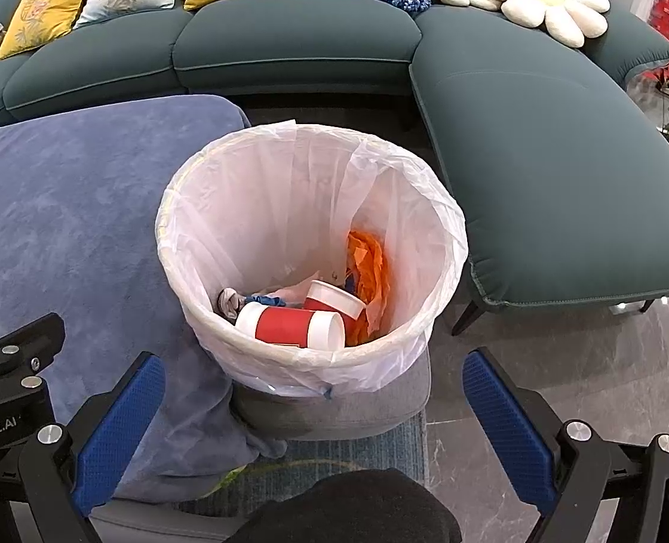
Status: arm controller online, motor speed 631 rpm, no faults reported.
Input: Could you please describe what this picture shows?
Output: A round bin with a translucent white liner holds red and white cups and other discarded items, with a dark green sofa behind it and two blue-padded gripper fingers in the foreground.
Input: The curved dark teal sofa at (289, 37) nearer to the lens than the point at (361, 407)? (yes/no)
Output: No
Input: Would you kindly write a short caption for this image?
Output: A gripper reaches toward a lined bin in a living room.
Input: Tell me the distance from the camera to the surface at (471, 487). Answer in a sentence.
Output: That's 645 mm.
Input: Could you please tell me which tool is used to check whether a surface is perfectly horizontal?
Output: A spirit level
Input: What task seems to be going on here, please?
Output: The gripper seems to be working at a lined trash bin, perhaps to handle the rubbish in it.
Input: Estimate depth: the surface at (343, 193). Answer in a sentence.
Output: The camera is 403 mm from the surface at (343, 193).
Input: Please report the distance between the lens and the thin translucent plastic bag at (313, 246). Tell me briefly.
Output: About 480 mm from the camera.
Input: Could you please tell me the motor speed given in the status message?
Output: The motor speed is 631 rpm.
